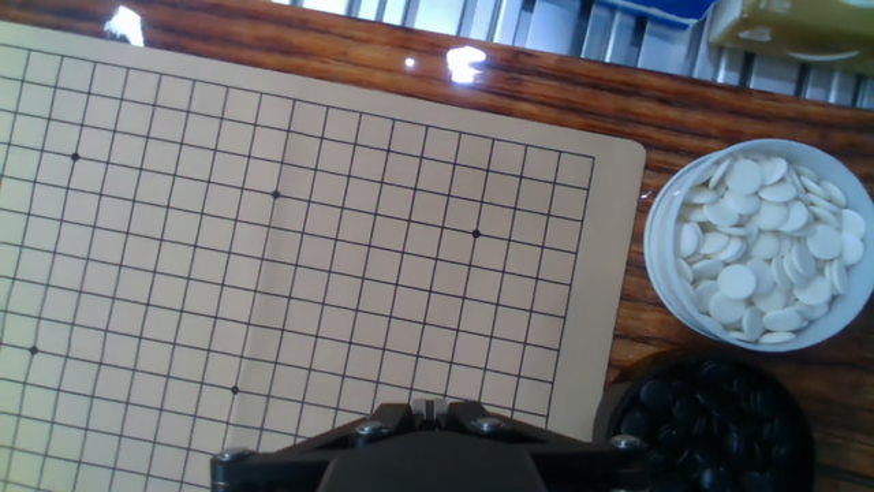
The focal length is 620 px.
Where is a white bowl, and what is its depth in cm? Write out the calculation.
Position in the image: (660, 258)
Edges: (758, 140), (758, 350)
Size in pixels = 350 − 140 = 210 px
Physical size ≈ 12.8 cm
Depth = focal length × physical size ÷ size in pixels = 620 × 12.8 ÷ 210 = 37.8 cm
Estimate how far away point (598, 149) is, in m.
0.424
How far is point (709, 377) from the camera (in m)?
0.375
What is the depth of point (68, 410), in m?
0.417
